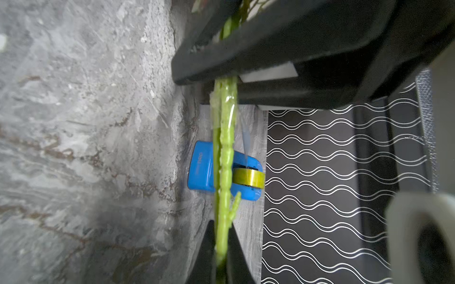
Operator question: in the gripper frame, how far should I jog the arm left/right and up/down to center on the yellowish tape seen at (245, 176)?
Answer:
Right by 3.0 cm, then down by 3.9 cm.
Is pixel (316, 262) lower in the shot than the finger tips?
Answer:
Yes.
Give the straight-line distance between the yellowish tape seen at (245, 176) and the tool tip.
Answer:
10.6 cm.
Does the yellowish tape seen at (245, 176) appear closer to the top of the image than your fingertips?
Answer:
Yes.
